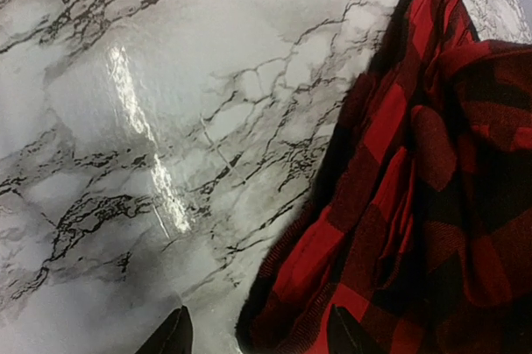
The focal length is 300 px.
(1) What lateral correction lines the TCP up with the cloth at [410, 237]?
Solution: Right: 7.3cm
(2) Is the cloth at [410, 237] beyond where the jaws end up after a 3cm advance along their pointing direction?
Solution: Yes
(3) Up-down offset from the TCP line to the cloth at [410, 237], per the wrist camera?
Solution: Up: 0.4cm
